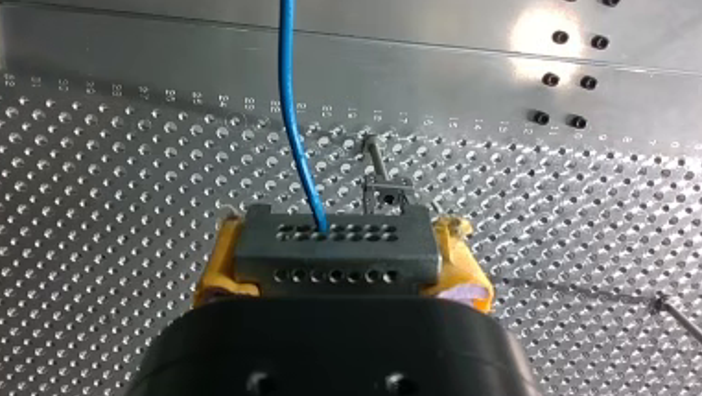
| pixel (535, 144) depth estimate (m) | 0.447 |
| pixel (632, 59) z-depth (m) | 0.426 |
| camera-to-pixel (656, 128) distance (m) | 0.446 |
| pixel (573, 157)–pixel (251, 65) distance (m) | 0.266 |
